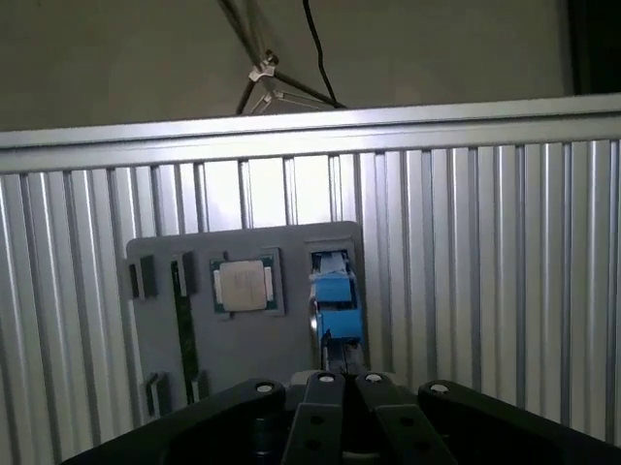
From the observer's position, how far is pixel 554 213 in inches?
13.02

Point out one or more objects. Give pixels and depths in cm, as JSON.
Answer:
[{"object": "small silver square chip", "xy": [245, 286], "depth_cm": 32.0}]

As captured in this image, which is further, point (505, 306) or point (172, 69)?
point (172, 69)

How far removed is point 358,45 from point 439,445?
113.7cm

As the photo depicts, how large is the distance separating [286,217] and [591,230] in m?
0.267

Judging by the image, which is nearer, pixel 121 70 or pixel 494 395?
pixel 494 395

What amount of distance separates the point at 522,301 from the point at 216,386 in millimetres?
282

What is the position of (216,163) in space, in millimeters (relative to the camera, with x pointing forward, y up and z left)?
(333, 65, 81)

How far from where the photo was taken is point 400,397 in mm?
98

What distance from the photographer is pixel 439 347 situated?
340 mm

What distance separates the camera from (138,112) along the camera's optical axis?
1093mm

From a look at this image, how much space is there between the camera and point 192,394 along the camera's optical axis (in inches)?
12.91

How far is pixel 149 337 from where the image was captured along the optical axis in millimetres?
340

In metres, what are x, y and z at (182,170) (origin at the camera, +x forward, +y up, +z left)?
(0.334, 0.058, 0.111)

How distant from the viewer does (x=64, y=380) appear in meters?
0.351

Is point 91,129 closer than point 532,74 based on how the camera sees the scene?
Yes

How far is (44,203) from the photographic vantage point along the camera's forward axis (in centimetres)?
34.0

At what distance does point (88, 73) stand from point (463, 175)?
1164 mm
